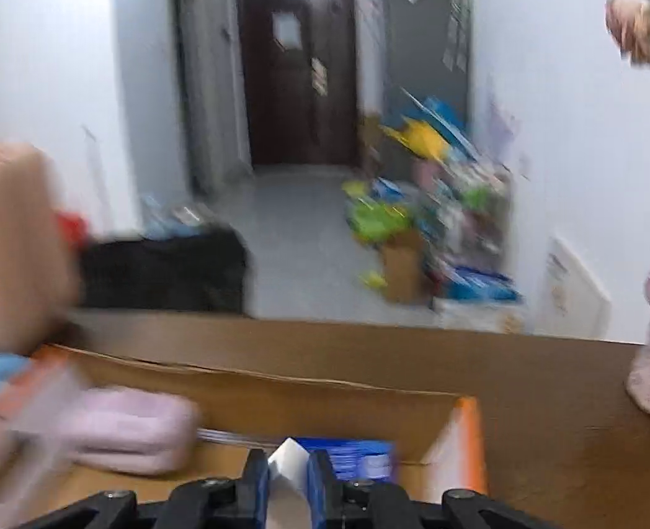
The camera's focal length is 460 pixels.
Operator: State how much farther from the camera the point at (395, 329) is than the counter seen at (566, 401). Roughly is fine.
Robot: Around 117 millimeters
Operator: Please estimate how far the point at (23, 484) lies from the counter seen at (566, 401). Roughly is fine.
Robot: Around 465 millimeters
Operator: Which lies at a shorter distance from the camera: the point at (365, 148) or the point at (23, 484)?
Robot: The point at (23, 484)
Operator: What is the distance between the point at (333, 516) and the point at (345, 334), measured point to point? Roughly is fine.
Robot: Around 397 millimeters
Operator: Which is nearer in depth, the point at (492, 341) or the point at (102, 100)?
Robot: The point at (492, 341)
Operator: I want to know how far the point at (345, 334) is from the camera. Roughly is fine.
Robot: Around 481 millimeters
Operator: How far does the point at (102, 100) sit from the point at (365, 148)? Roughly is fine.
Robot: Around 2434 millimeters
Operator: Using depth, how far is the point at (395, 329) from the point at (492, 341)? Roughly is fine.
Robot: Around 107 millimeters
